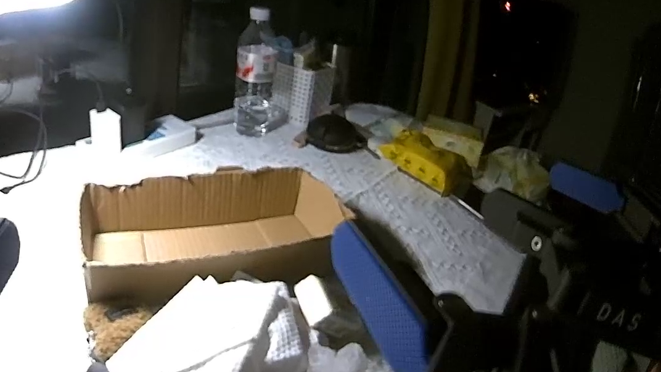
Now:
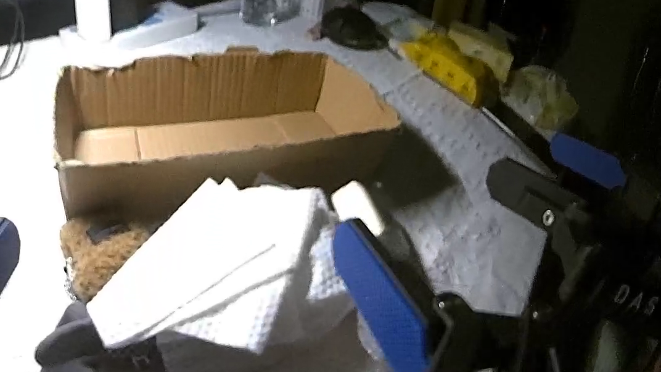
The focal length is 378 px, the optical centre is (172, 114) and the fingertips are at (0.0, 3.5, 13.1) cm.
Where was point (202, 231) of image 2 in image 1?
[190, 313]
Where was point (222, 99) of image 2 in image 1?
[214, 208]
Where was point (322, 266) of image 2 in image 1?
[278, 337]
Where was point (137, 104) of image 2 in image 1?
[144, 213]
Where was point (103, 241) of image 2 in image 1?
[117, 319]
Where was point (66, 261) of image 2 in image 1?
[88, 333]
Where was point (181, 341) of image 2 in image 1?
out of view
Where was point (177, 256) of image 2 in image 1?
[172, 330]
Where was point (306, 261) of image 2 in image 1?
[265, 334]
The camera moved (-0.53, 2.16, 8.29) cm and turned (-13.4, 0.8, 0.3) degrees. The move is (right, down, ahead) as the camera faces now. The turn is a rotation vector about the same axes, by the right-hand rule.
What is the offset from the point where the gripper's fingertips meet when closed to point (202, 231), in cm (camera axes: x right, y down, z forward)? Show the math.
Match in image 1: (190, 313)
Lens distortion: too large to triangulate
Depth ≈ 19.3 cm
Right of the camera ≈ 1.6 cm
Down from the camera ≈ 6.2 cm
Offset = (right, down, depth) − fingertips = (1.6, 6.2, 19.3) − (0.0, 3.5, 13.1) = (1.6, 2.7, 6.2) cm
Between the fingers? no
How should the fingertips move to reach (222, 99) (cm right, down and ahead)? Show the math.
Match in image 1: (214, 208)
Lens distortion: too large to triangulate
Depth ≈ 35.6 cm
Right of the camera = (x − centre x) × depth ÷ focal length = (222 − 172) × 35.6 ÷ 378 = 4.7 cm
Down from the camera = (y − centre y) × depth ÷ focal length = (99 − 114) × 35.6 ÷ 378 = -1.4 cm
Offset = (right, down, depth) − fingertips = (4.7, -1.4, 35.6) − (0.0, 3.5, 13.1) = (4.7, -4.9, 22.5) cm
Between the fingers? no
